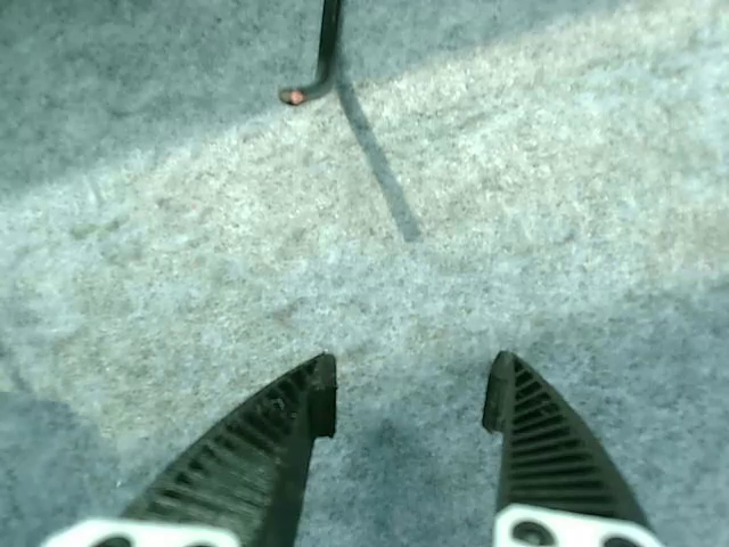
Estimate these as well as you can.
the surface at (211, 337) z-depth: 0.140 m
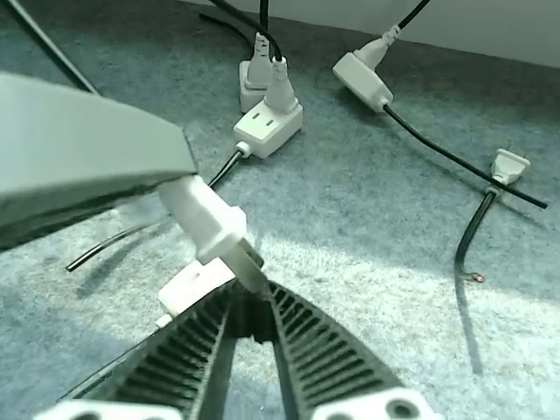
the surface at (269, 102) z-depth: 0.275 m
